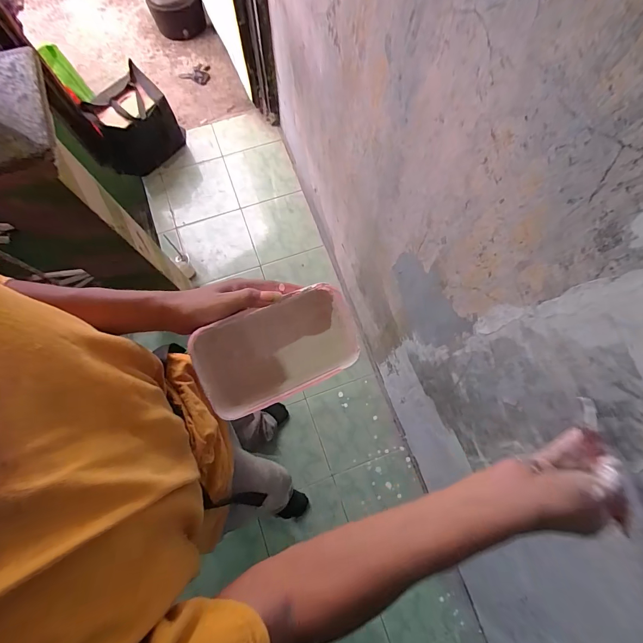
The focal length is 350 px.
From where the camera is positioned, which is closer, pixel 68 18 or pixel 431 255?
pixel 431 255

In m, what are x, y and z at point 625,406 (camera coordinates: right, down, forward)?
(0.323, 0.090, 0.370)

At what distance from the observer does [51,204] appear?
2.126ft

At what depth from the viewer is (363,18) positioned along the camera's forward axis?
0.64 meters

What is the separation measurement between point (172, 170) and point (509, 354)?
1.65 metres

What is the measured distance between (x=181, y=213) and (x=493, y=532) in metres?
1.64

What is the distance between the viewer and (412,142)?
1.971 feet

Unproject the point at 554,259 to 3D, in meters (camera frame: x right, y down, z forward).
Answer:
(0.264, -0.070, 0.396)

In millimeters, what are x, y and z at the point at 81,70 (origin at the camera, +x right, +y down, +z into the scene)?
(-1190, -1247, 1730)

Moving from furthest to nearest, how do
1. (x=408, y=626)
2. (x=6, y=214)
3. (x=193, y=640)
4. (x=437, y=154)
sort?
(x=408, y=626) → (x=6, y=214) → (x=437, y=154) → (x=193, y=640)

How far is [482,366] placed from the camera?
631 millimetres

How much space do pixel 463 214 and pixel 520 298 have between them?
0.504ft

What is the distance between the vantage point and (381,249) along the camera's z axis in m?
0.94

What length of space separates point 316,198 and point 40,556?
1481 mm

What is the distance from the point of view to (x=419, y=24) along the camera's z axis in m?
0.49

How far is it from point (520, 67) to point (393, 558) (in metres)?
0.50

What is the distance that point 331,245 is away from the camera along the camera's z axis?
1554mm

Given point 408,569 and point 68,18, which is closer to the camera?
point 408,569

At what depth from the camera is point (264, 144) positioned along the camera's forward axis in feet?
5.35

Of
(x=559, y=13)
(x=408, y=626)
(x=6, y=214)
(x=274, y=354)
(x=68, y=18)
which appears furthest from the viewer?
(x=68, y=18)

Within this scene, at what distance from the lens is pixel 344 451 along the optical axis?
1321mm

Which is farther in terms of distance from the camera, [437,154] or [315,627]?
[437,154]

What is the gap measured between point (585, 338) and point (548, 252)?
0.10 meters
